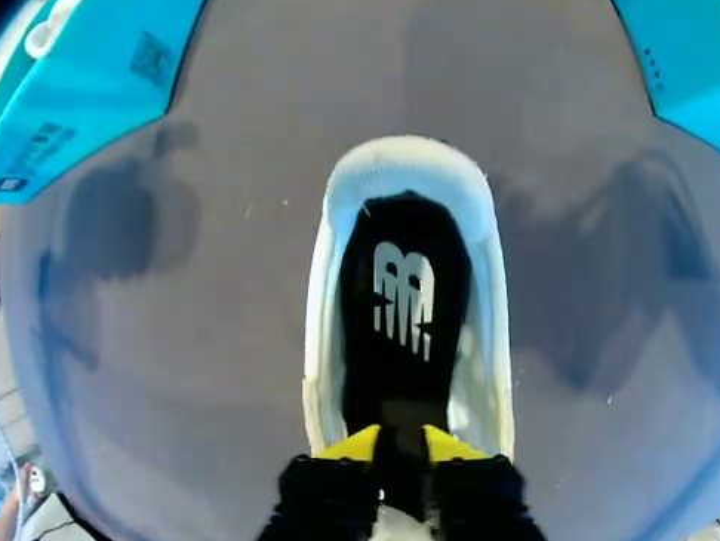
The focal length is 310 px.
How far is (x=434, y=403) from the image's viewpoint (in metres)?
0.138

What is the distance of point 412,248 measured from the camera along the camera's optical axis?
0.142 metres

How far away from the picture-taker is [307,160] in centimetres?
19.2

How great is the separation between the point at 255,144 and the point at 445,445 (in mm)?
207

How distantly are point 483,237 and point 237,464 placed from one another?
0.260m

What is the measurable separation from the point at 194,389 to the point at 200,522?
19.3 centimetres

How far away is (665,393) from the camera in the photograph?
16.2 cm

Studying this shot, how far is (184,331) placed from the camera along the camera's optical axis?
0.696ft

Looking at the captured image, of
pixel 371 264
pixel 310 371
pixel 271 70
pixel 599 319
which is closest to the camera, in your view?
pixel 310 371

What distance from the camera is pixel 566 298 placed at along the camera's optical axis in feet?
0.574

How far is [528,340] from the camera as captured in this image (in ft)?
0.591

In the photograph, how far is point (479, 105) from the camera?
0.576 ft

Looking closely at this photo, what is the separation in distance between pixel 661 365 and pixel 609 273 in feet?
0.365

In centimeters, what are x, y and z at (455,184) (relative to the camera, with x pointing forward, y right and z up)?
(7.4, 2.3, 2.2)

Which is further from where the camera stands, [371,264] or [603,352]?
[603,352]

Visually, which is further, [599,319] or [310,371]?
[599,319]

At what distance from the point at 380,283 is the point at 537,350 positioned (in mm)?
121

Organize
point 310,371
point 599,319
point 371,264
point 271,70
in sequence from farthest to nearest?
point 271,70 > point 599,319 > point 371,264 > point 310,371

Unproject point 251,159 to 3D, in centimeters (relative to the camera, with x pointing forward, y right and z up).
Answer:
(19.7, -7.6, 7.7)

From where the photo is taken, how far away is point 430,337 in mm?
145

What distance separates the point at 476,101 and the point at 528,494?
1.019 feet

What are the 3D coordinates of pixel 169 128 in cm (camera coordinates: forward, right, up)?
(20.5, -16.0, 12.2)

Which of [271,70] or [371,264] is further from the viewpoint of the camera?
[271,70]
